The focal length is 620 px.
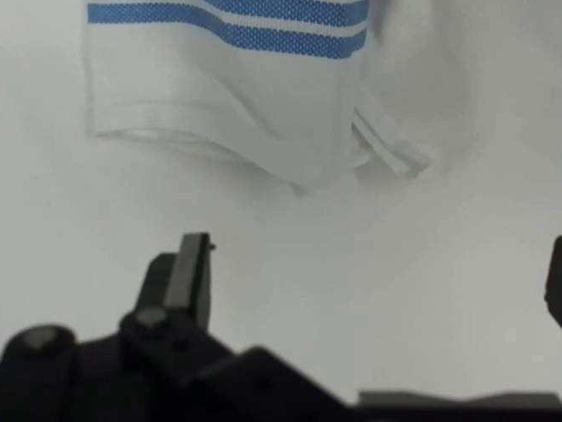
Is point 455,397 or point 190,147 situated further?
point 455,397

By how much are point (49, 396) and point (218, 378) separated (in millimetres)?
25

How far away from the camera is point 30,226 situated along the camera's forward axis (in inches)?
15.39

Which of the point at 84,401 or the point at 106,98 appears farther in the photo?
the point at 106,98

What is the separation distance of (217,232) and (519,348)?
0.211 m

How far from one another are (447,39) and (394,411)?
238 millimetres

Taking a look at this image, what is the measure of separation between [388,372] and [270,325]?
0.287 ft

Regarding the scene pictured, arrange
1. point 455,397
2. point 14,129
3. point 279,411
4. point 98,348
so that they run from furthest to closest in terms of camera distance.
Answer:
point 455,397 → point 14,129 → point 98,348 → point 279,411

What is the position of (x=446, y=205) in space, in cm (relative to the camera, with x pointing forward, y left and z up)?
(36.5, -9.6, 0.4)

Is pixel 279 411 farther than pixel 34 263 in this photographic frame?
No

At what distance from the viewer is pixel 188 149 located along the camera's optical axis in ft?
1.180

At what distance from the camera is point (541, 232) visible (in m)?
0.371

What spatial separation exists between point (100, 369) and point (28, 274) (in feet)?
1.087

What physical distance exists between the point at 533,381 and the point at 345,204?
186mm

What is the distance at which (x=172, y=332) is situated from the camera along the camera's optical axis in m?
0.111

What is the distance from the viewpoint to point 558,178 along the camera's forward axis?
35.4 cm

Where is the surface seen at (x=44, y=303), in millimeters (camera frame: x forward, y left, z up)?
(420, 161, -63)

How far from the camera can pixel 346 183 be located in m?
0.361

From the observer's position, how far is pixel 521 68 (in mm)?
312

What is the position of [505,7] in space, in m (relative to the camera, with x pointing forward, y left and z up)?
(0.297, -0.107, 0.098)

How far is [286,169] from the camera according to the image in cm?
30.9

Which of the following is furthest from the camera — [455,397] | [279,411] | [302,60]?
[455,397]

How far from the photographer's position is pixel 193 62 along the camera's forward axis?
299 millimetres
